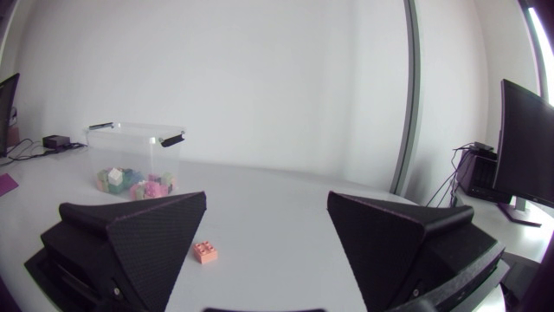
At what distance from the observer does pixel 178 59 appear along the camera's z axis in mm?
712

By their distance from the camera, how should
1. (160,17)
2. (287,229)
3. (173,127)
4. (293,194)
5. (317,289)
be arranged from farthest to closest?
(160,17)
(293,194)
(173,127)
(287,229)
(317,289)

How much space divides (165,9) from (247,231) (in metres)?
0.954

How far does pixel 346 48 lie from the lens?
73.7cm

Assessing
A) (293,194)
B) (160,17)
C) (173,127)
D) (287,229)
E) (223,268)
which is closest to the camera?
(223,268)

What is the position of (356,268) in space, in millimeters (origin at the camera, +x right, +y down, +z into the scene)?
(38, 53, 67)

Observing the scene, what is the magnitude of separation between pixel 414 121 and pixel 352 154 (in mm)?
336

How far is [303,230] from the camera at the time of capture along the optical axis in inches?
15.62

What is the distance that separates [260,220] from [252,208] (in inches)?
2.21

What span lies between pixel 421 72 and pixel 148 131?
931 mm

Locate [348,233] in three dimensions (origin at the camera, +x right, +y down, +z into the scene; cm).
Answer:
(3.5, 3.9, 7.7)

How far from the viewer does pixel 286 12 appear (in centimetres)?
69.3

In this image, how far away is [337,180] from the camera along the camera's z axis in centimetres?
73.4

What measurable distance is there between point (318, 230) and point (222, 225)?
20.8 centimetres

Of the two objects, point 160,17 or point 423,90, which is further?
point 160,17

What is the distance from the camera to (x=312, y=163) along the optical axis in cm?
83.7

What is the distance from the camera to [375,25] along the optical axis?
71.4 centimetres

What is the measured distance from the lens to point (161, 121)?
76.4 cm

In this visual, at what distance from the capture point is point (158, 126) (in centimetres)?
51.5

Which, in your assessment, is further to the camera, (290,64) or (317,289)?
(290,64)

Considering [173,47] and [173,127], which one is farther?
[173,47]

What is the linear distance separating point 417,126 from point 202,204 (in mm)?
730

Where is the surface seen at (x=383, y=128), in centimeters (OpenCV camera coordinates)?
(54.5, -8.2, 82.2)
